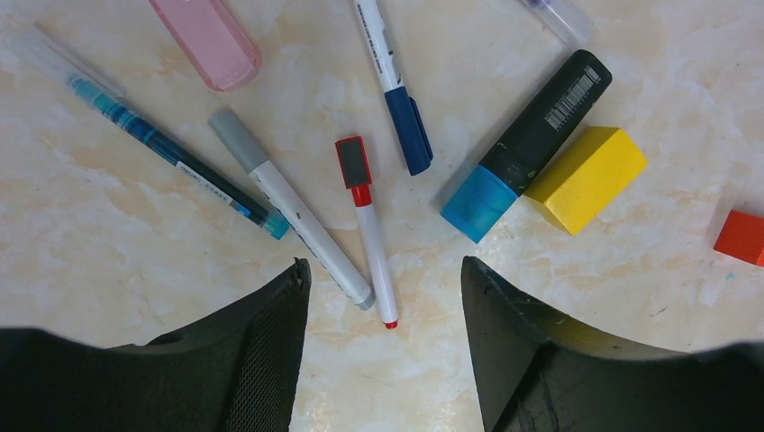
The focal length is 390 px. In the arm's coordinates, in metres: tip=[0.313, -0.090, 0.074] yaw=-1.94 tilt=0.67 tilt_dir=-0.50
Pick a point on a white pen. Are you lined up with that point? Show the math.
White pen: pixel (234, 135)
Where the gripper would land if lowered straight down: (378, 232)
Error right in the picture ~ -0.067 m
Error up in the picture ~ 0.049 m
Picture right, in the arm's axes = (cos(yaw), sin(yaw)) = (cos(-1.94), sin(-1.94)) = (-0.361, -0.933)
Picture up, in the arm's axes = (-sin(yaw), cos(yaw)) = (0.933, -0.361)
Move = error right * picture right + error up * picture up = -0.067 * (-0.361, -0.933) + 0.049 * (0.933, -0.361) = (0.070, 0.045) m
New position = tip + move = (0.313, -0.090) + (0.070, 0.045) = (0.383, -0.045) m
Distance to move = sqrt(0.070**2 + 0.045**2) = 0.083 m
Lined up (within 0.02 m)? 0.083 >= 0.02, so no
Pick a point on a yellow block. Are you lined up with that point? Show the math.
Yellow block: pixel (582, 182)
Where the gripper would land if lowered straight down: (378, 232)
Error right in the picture ~ 0.096 m
Error up in the picture ~ 0.027 m
Picture right, in the arm's axes = (cos(yaw), sin(yaw)) = (cos(-1.94), sin(-1.94)) = (-0.361, -0.933)
Picture up, in the arm's axes = (-sin(yaw), cos(yaw)) = (0.933, -0.361)
Move = error right * picture right + error up * picture up = 0.096 * (-0.361, -0.933) + 0.027 * (0.933, -0.361) = (-0.009, -0.099) m
New position = tip + move = (0.313, -0.090) + (-0.009, -0.099) = (0.304, -0.189) m
Distance to move = sqrt((-0.009)**2 + (-0.099)**2) = 0.099 m
Lined up (within 0.02 m)? 0.099 >= 0.02, so no
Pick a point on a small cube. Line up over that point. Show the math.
Small cube: pixel (741, 238)
Where the gripper would land if lowered straight down: (378, 232)
Error right in the picture ~ 0.201 m
Error up in the picture ~ -0.006 m
Picture right, in the arm's axes = (cos(yaw), sin(yaw)) = (cos(-1.94), sin(-1.94)) = (-0.361, -0.933)
Picture up, in the arm's axes = (-sin(yaw), cos(yaw)) = (0.933, -0.361)
Move = error right * picture right + error up * picture up = 0.201 * (-0.361, -0.933) + (-0.006) * (0.933, -0.361) = (-0.078, -0.185) m
New position = tip + move = (0.313, -0.090) + (-0.078, -0.185) = (0.235, -0.275) m
Distance to move = sqrt((-0.078)**2 + (-0.185)**2) = 0.201 m
Lined up already (within 0.02 m)? 0.201 >= 0.02, so no
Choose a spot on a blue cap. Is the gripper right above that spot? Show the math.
Blue cap: pixel (481, 202)
Where the gripper would land if lowered straight down: (378, 232)
Error right in the picture ~ 0.050 m
Error up in the picture ~ 0.017 m
Picture right, in the arm's axes = (cos(yaw), sin(yaw)) = (cos(-1.94), sin(-1.94)) = (-0.361, -0.933)
Picture up, in the arm's axes = (-sin(yaw), cos(yaw)) = (0.933, -0.361)
Move = error right * picture right + error up * picture up = 0.050 * (-0.361, -0.933) + 0.017 * (0.933, -0.361) = (-0.002, -0.053) m
New position = tip + move = (0.313, -0.090) + (-0.002, -0.053) = (0.311, -0.143) m
Distance to move = sqrt((-0.002)**2 + (-0.053)**2) = 0.053 m
Lined up (within 0.02 m)? 0.053 >= 0.02, so no
